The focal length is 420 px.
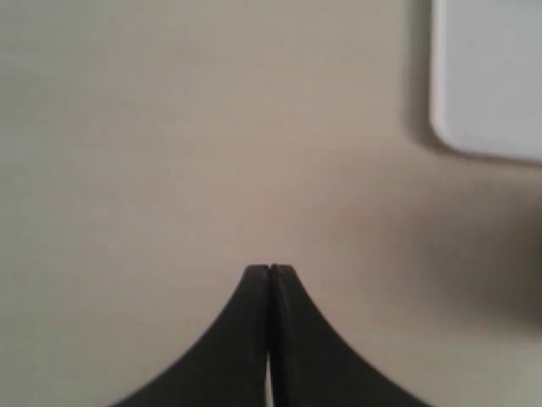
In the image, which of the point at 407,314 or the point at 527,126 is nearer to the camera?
the point at 407,314

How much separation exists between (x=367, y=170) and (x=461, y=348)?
0.15m

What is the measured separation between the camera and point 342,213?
33.7 centimetres

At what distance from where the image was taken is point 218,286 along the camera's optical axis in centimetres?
31.3

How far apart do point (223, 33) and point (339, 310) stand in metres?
0.26

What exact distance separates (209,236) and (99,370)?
0.12 meters

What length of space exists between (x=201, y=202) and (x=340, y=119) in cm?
13.9

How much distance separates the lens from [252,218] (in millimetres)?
329

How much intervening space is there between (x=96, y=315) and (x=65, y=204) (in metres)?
0.09

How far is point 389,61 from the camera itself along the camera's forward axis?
1.252 ft

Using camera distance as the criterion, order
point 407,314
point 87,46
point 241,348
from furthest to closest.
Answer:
point 87,46
point 407,314
point 241,348

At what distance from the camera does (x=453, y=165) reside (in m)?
0.36

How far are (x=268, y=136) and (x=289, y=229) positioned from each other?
80 mm

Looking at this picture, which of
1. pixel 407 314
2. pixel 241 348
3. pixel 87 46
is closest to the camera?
pixel 241 348

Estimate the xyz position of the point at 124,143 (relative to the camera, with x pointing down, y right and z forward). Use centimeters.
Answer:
(-3.3, -11.6, 33.4)

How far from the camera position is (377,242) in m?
0.33

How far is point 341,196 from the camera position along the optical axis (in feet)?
1.12

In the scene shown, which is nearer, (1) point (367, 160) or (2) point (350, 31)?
(1) point (367, 160)

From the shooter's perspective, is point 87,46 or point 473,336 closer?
point 473,336

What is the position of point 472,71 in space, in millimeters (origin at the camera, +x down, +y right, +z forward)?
(-104, 187, 387)

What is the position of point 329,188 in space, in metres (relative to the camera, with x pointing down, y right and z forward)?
(0.003, 0.049, 0.342)

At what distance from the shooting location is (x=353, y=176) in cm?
34.7

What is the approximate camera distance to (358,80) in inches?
14.66
